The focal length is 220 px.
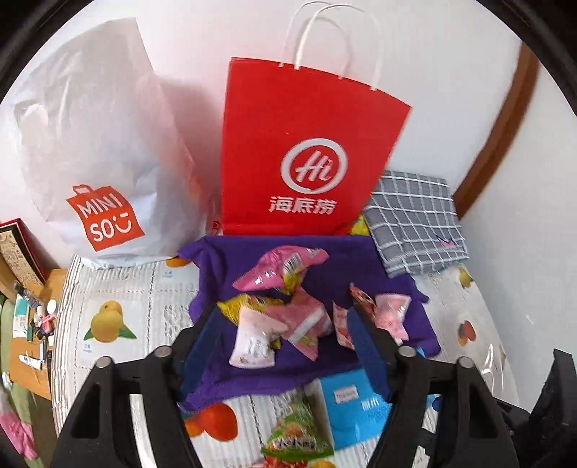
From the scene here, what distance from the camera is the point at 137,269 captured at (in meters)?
0.287

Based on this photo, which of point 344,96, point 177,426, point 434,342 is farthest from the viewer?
point 434,342

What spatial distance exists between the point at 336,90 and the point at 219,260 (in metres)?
0.261

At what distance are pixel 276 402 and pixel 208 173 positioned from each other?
36.4 cm

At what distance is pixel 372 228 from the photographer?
1.210ft

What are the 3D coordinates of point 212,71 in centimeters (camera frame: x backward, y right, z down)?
(-22.1, -10.2, -24.7)

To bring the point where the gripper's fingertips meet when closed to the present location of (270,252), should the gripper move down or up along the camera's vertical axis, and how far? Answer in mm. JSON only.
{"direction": "up", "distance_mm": 31}

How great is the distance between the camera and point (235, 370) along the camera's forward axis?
0.225 m

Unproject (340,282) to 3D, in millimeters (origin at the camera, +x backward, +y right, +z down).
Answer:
(-344, 87, 52)

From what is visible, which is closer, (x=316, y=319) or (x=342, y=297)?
(x=316, y=319)

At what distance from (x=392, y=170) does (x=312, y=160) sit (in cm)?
29.5

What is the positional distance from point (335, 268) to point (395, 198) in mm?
220

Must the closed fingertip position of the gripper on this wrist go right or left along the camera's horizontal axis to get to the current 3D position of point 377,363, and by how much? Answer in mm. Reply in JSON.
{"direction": "right", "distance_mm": 36}

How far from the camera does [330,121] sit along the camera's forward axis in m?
0.214

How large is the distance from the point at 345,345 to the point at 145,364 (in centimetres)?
24.8

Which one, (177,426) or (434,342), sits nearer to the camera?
(177,426)

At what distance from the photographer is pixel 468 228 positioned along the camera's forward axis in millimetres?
546

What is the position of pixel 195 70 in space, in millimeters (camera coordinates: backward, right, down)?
(-213, -124, -248)

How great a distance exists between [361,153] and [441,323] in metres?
0.341

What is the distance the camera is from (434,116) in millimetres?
333

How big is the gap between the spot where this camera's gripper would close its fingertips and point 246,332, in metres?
0.114

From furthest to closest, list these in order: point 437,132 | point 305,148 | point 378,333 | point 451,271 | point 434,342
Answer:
point 451,271, point 437,132, point 434,342, point 305,148, point 378,333

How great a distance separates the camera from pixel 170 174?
8.33 inches

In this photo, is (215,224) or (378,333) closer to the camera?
(378,333)

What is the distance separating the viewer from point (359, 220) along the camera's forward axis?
1.292 ft

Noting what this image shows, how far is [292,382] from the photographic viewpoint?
21.1 centimetres

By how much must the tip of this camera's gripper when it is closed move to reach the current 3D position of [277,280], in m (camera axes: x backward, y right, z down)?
(-0.140, -0.010, 0.003)
